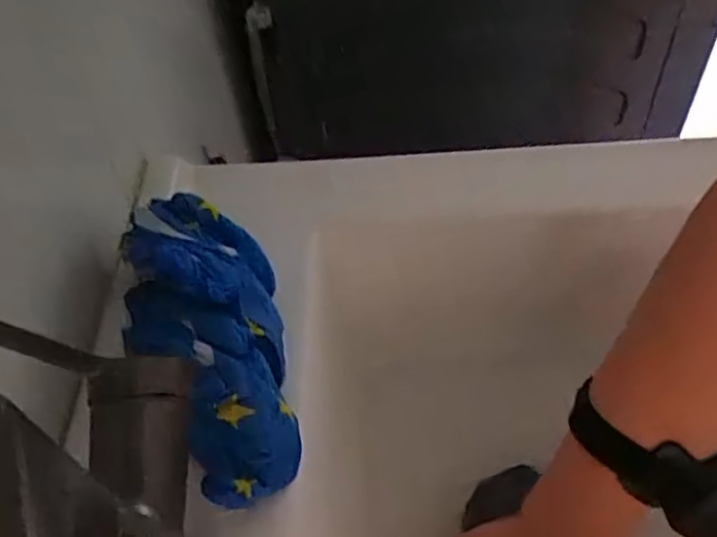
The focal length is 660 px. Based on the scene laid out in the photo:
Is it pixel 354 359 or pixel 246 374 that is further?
pixel 354 359

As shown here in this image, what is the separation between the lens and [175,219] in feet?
1.24

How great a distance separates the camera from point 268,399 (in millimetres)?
327

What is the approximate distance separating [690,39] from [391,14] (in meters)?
0.35

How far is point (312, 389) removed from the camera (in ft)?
1.63

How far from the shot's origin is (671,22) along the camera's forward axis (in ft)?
2.44

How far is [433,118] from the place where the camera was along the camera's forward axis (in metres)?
0.90

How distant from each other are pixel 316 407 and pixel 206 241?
18.7cm

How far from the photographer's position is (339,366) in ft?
1.63

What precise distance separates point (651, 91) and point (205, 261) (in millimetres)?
661

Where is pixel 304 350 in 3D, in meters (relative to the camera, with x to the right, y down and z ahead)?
(-0.039, 0.060, 0.481)

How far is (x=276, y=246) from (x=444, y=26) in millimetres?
373

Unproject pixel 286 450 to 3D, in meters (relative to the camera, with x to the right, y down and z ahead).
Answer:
(-0.036, 0.091, 0.329)

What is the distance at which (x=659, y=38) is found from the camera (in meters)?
0.76

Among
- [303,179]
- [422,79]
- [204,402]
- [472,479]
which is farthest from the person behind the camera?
[422,79]

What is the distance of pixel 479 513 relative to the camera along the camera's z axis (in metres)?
0.44

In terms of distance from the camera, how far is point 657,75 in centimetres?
78.8

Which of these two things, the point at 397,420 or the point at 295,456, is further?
the point at 397,420

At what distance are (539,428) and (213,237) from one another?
32.5 centimetres

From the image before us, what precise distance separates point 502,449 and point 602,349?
0.382ft

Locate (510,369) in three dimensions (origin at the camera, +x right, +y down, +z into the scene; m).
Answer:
(0.122, 0.081, 0.529)

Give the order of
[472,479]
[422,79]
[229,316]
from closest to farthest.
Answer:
[229,316] → [472,479] → [422,79]
